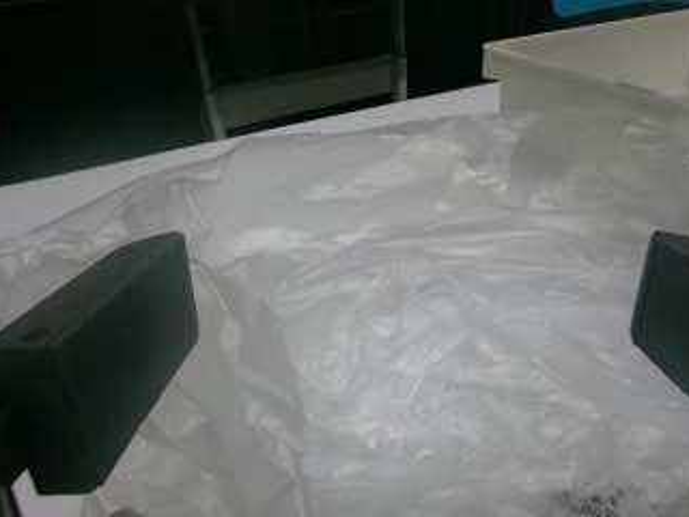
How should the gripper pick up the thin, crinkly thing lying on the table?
Pinch a raised fold gently
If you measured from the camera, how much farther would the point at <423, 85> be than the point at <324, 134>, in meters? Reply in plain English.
1.67 meters more distance.
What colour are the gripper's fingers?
The gripper's fingers are black.
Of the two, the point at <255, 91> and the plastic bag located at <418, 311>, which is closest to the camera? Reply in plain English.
I'd say the plastic bag located at <418, 311>.
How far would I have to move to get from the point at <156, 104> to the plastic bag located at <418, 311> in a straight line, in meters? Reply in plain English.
They're about 1.77 meters apart.
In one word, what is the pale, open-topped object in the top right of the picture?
Bin
